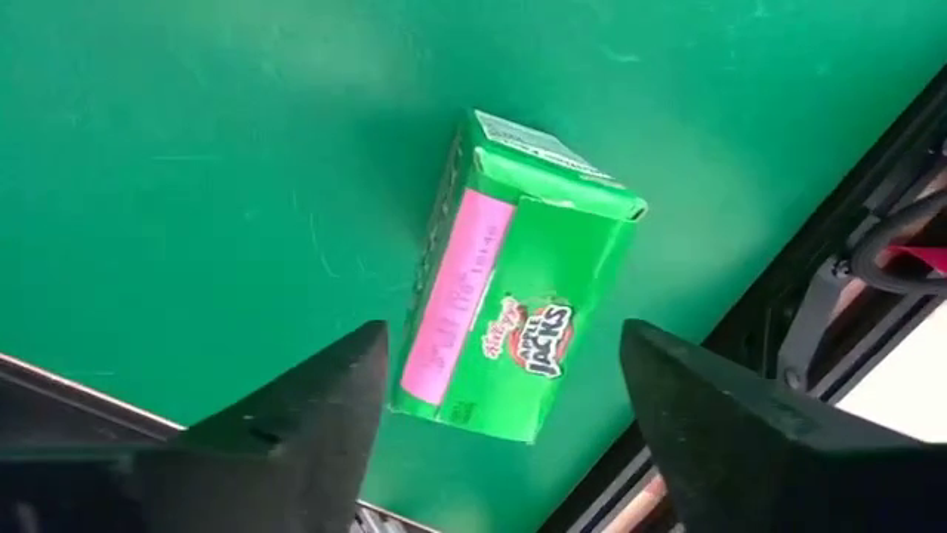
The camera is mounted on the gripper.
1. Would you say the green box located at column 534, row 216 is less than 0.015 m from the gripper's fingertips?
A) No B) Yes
A
